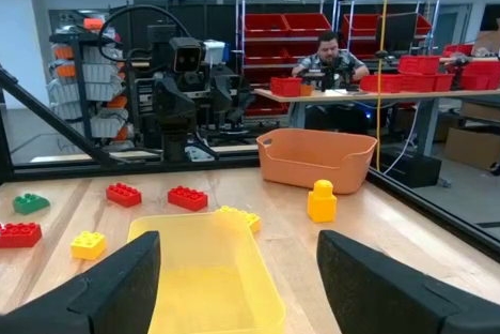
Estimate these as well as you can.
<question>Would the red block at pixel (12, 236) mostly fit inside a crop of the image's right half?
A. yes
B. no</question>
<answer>B</answer>
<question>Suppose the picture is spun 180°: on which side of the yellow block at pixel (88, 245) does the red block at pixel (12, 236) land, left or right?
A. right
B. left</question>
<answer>A</answer>
